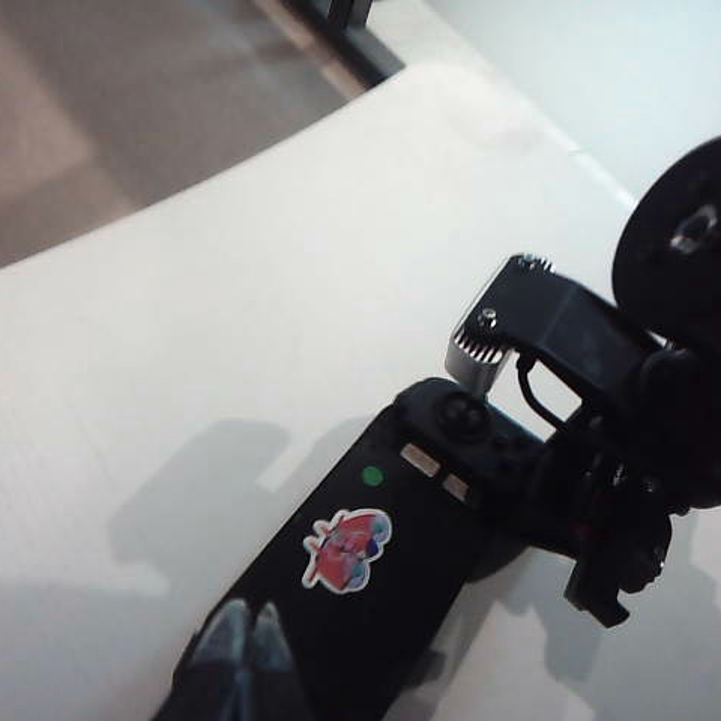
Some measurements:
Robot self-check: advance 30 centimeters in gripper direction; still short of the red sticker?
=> No.
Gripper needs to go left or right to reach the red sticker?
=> right
